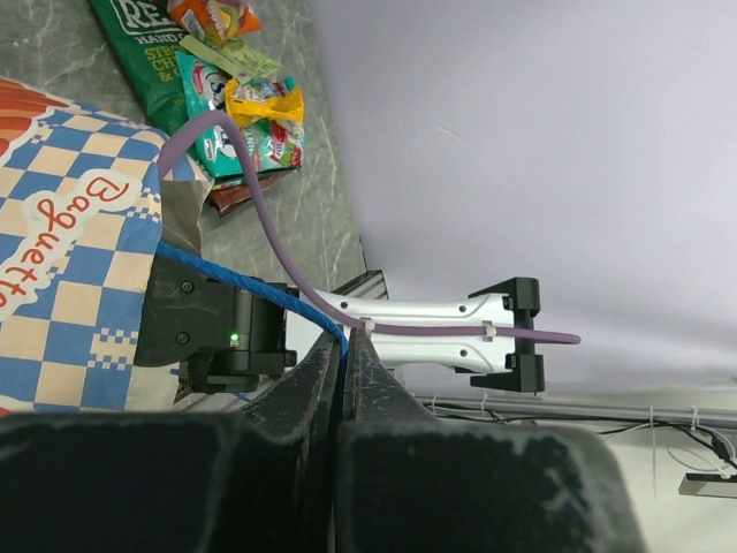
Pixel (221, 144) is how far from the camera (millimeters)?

about 515 mm

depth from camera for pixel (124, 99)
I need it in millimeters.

about 490 mm

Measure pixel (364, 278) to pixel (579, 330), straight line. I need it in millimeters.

about 421 mm

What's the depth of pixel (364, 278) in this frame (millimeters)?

about 921 mm

